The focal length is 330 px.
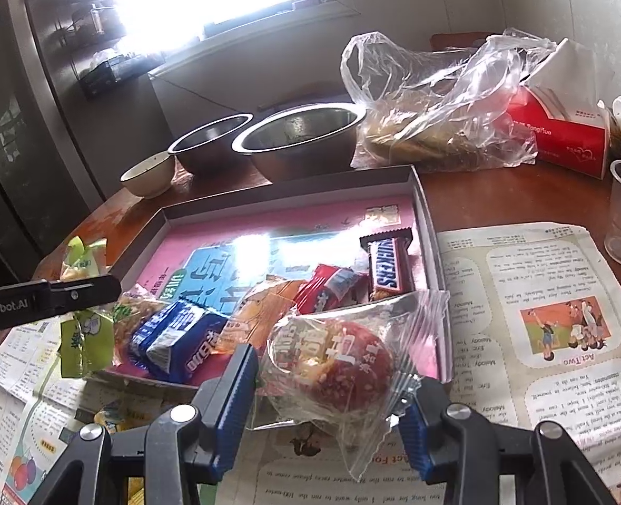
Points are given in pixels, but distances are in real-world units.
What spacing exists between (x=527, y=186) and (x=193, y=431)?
1.206 ft

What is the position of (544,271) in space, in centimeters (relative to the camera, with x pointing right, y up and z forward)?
(17.6, -1.3, 19.7)

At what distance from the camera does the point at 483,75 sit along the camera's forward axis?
21.5cm

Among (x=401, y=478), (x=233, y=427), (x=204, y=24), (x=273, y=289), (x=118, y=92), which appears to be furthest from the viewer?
(x=204, y=24)

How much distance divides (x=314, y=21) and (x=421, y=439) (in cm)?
134.9

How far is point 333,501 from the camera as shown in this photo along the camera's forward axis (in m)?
0.128

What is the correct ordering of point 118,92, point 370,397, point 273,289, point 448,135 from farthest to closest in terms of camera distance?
point 118,92 > point 448,135 > point 273,289 > point 370,397

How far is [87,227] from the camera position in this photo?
21.80 inches

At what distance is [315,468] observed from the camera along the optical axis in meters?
0.144

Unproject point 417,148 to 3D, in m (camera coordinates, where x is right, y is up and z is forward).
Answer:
(0.123, 0.121, 0.346)

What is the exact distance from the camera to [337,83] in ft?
3.846

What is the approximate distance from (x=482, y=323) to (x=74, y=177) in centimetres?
106.5

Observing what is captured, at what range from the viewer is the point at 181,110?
1.262 metres

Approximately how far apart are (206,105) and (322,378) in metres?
1.417

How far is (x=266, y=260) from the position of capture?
28.2 cm

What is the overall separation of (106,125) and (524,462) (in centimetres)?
125.3

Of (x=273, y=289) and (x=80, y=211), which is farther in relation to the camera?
(x=80, y=211)

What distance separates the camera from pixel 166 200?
51.1 cm

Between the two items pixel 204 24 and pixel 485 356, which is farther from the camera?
pixel 204 24

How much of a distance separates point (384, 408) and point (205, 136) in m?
0.617

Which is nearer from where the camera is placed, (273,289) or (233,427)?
(233,427)

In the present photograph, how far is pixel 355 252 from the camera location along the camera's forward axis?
26.2 cm

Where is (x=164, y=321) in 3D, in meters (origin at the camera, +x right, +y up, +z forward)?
(-0.107, -0.050, 0.216)
